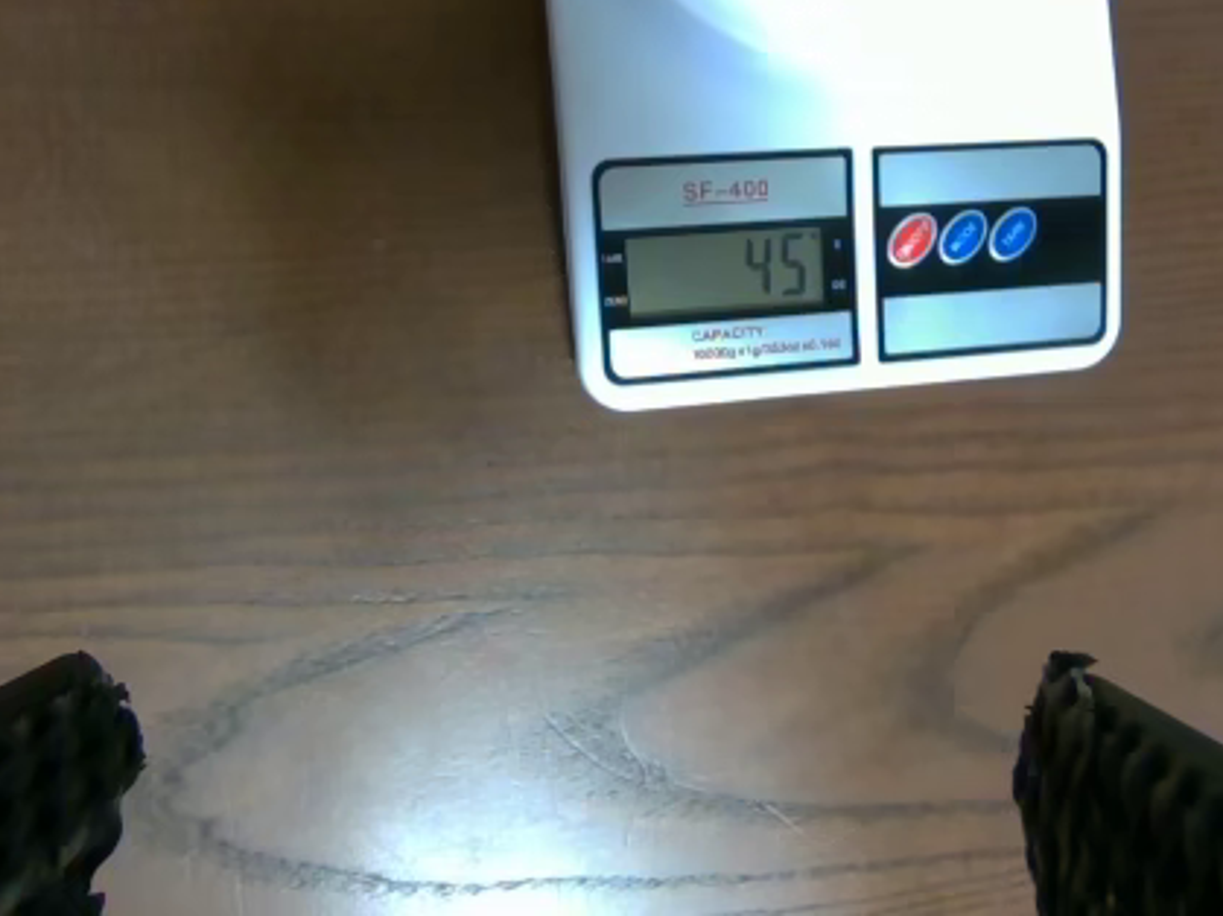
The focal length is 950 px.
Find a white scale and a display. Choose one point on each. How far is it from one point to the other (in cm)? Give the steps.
White scale: at (845, 129), depth: about 24.1 cm
Display: at (734, 269), depth: about 24.0 cm
Difference in the image plane: about 4.6 cm
Depth difference = 24.1 - 24.0 = 0.1 cm
Distance = sqrt(difference in the image plane^2 + depth difference^2) = sqrt(4.6^2 + 0.1^2) = 4.6 cm
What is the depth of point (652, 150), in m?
0.233
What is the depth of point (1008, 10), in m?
0.247
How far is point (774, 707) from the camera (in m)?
0.260
